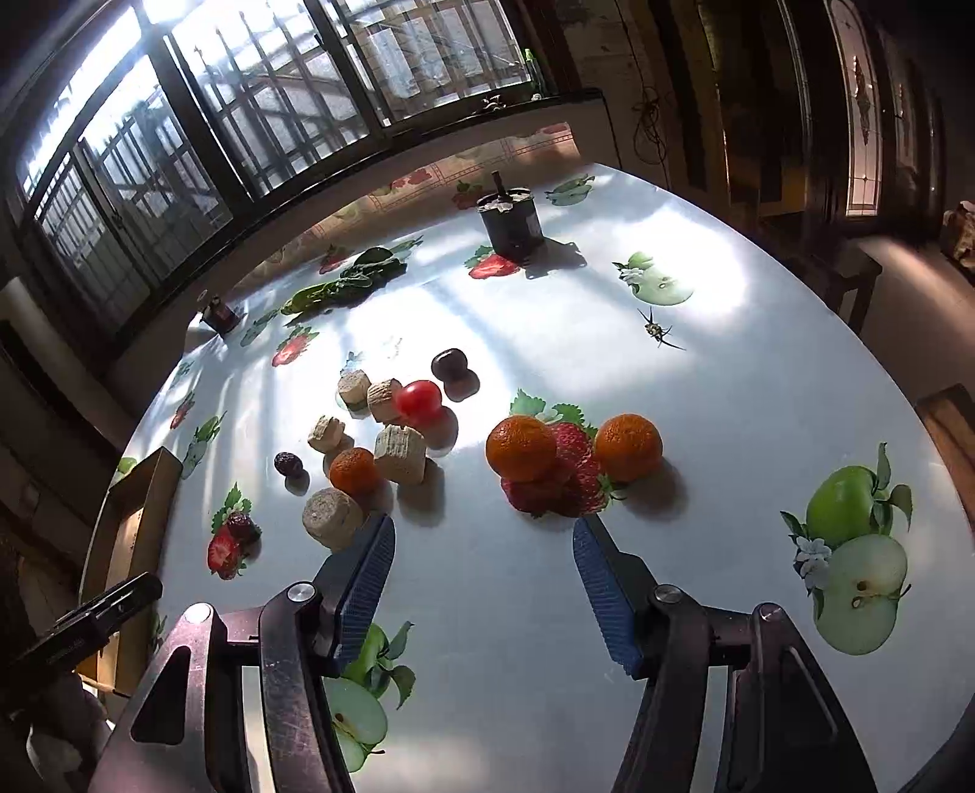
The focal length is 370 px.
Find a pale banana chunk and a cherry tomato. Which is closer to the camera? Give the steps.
Pale banana chunk: pixel (401, 447), depth ≈ 20.4 cm
Cherry tomato: pixel (421, 400), depth ≈ 23.1 cm
Comparison: 20.4 < 23.1
Closer: pale banana chunk
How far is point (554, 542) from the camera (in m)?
0.168
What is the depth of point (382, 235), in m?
0.561
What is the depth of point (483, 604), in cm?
16.0
